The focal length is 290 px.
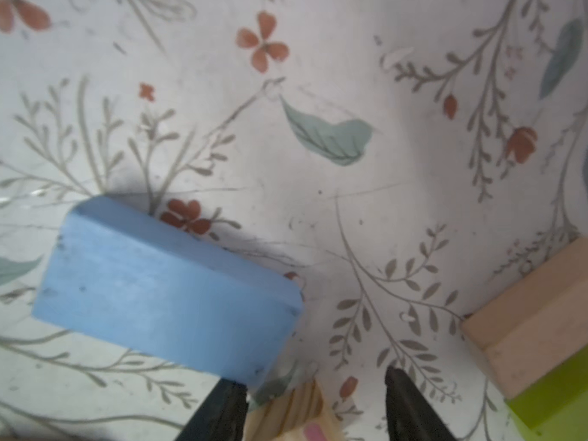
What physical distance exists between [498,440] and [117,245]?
0.587 feet

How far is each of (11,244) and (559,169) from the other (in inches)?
6.79

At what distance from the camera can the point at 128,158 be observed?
80 millimetres

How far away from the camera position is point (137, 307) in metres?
0.076

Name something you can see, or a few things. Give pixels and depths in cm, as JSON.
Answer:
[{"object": "lime block", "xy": [584, 394], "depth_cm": 10.7}, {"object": "blue block", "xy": [165, 292], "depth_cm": 7.5}, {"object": "tan block", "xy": [548, 314], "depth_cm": 9.4}]

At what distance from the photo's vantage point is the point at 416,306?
104 mm

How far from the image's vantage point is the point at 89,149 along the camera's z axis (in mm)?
79

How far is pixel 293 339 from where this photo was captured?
0.101 m

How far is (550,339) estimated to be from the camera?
97 mm

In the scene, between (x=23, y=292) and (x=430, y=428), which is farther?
(x=23, y=292)

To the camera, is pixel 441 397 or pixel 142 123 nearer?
pixel 142 123

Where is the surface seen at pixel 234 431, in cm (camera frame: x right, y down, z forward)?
(-1.7, 5.8, 8.6)

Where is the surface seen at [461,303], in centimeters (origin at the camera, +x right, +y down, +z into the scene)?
(6.5, 3.0, 10.6)

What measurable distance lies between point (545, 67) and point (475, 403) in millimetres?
127

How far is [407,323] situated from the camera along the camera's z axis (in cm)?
10.5

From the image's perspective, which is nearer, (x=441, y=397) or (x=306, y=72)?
(x=306, y=72)

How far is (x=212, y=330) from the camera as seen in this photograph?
3.15 inches
